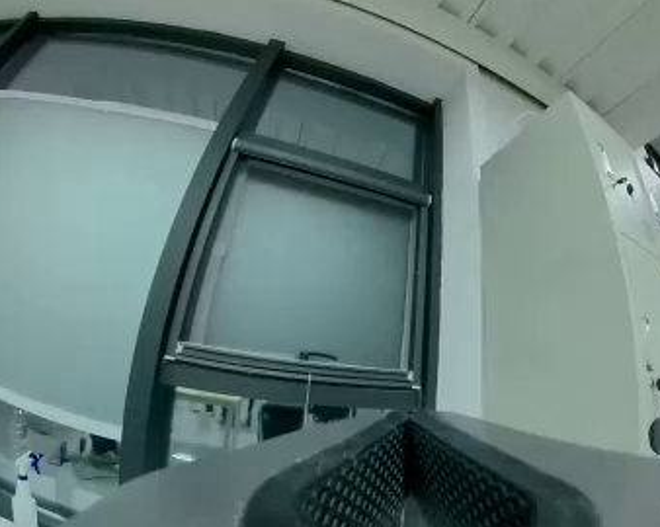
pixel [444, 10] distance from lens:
1.278 m.
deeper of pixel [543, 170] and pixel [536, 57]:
Pixel [536, 57].
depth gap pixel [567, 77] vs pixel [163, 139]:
0.224 m.
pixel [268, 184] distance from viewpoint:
1.197 m.
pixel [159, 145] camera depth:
1.129 m.
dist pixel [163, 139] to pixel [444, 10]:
1.559 m.
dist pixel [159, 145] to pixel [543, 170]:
1.363 m.
